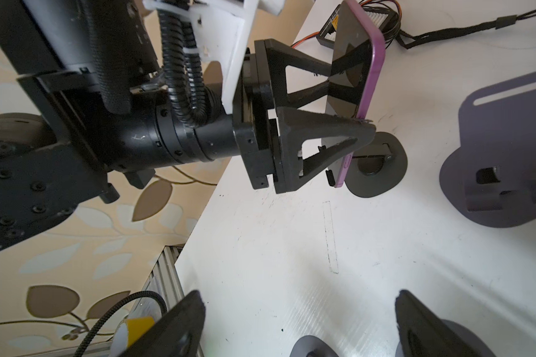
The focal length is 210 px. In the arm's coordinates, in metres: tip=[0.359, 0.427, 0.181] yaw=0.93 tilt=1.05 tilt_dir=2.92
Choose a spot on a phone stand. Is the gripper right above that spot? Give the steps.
Phone stand: pixel (509, 173)
Going straight down, the gripper lands at: (392, 293)
Error right in the image ≈ 0.109 m
Error up in the image ≈ 0.071 m
Image right, in the arm's axes = (cos(yaw), sin(yaw)) = (cos(0.93), sin(0.93)) = (0.598, 0.802)
Image up, in the arm's axes = (-sin(yaw), cos(yaw)) = (-0.802, 0.598)
Move = error right * image right + error up * image up = 0.109 * (0.598, 0.802) + 0.071 * (-0.802, 0.598) = (0.008, 0.130) m
Target = tip + move = (0.359, 0.427) + (0.008, 0.130) = (0.367, 0.557) m
Length of the move = sqrt(0.008^2 + 0.130^2) = 0.130 m
Lined up (within 0.02 m)? 0.130 >= 0.02, so no
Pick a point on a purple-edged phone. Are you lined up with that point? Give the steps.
Purple-edged phone: pixel (358, 32)
Going straight down, the gripper lands at: (392, 293)
Error right in the image ≈ 0.046 m (measured in the arm's xy plane; from this camera angle, the point appears left of the landing spot)
Error up in the image ≈ 0.148 m
Image right, in the arm's axes = (cos(yaw), sin(yaw)) = (cos(0.93), sin(0.93)) = (0.598, 0.802)
Image up, in the arm's axes = (-sin(yaw), cos(yaw)) = (-0.802, 0.598)
Move = error right * image right + error up * image up = 0.046 * (0.598, 0.802) + 0.148 * (-0.802, 0.598) = (-0.091, 0.125) m
Target = tip + move = (0.359, 0.427) + (-0.091, 0.125) = (0.268, 0.552) m
Length of the move = sqrt((-0.091)^2 + 0.125^2) = 0.155 m
Lined up (within 0.02 m)? 0.155 >= 0.02, so no
